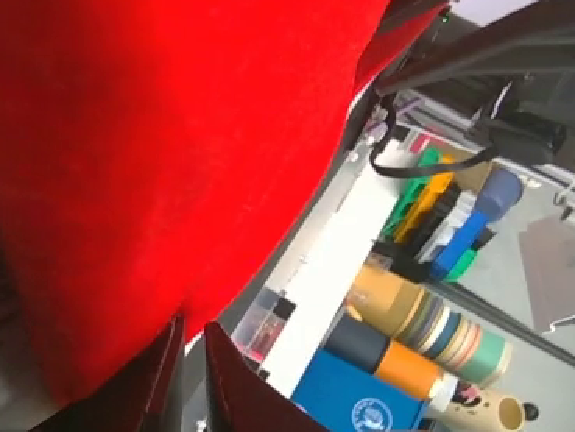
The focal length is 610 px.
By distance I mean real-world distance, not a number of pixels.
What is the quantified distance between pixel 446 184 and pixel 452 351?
0.884 metres

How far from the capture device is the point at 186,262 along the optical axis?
4.40 inches

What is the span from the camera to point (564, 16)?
182mm

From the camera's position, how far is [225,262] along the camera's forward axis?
0.144 meters

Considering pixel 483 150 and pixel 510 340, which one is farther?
pixel 510 340

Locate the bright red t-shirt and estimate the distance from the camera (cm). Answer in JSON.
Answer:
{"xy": [144, 80], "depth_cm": 6.1}

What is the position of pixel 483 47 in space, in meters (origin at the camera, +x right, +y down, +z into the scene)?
(0.056, -0.048, 0.190)

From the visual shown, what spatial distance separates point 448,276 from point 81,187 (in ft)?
11.250

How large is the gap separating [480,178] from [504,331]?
813 mm

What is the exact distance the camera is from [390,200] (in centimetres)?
321.8

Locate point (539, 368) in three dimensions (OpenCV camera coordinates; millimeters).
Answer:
(1312, 808, 3380)

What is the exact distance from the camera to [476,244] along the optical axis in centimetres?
339.9

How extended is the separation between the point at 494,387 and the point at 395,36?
329.1cm

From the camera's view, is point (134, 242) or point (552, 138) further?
point (552, 138)

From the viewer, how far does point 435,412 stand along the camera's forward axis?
278.4 cm

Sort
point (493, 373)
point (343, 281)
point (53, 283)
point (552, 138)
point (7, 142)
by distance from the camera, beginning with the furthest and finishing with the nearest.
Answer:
point (493, 373)
point (343, 281)
point (552, 138)
point (53, 283)
point (7, 142)

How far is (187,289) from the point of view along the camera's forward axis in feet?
0.411

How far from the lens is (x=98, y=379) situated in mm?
99
